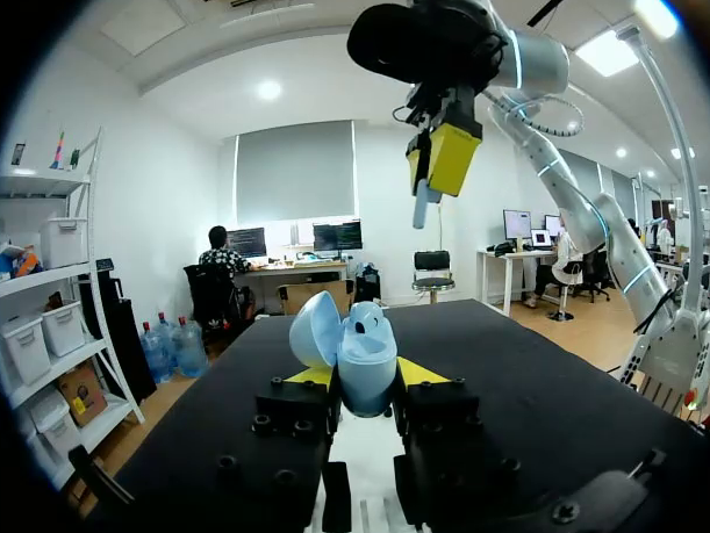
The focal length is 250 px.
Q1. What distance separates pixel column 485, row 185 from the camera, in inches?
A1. 104.6 in.

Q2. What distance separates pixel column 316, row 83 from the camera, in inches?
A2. 73.5 in.

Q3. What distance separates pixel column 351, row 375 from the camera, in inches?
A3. 3.7 in.

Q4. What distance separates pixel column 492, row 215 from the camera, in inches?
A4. 105.9 in.

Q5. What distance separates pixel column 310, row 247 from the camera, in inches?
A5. 110.5 in.

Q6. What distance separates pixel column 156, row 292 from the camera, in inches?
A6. 66.6 in.

